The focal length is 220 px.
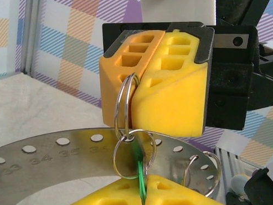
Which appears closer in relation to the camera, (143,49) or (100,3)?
(143,49)

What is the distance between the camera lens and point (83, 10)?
2.303 feet

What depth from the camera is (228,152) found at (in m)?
0.73

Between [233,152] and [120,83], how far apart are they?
0.75 metres

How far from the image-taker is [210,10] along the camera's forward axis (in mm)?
140

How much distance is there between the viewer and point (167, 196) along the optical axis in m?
0.07

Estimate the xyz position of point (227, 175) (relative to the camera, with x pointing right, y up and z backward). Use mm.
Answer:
(260, -208, -608)

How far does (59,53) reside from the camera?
77.6 cm

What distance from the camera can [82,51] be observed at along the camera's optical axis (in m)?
0.75

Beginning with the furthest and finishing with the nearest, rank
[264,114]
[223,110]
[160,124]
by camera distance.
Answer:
[264,114] → [223,110] → [160,124]

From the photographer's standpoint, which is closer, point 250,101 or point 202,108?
point 202,108

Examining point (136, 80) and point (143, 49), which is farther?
point (143, 49)

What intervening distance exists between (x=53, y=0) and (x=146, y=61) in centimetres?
74.8

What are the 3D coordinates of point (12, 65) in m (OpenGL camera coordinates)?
(-0.427, 0.127, -0.756)

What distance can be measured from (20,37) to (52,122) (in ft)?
1.21

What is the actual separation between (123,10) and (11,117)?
438 millimetres

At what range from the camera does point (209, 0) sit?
13.6 centimetres

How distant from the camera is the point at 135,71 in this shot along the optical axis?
0.09m

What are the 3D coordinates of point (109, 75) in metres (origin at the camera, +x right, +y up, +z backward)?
(-0.011, 0.011, -0.090)

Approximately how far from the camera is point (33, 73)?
2.693 feet

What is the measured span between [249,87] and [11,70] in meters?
0.81

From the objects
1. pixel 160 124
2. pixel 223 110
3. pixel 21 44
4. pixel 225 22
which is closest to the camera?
pixel 160 124

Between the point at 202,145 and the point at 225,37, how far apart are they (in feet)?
2.16
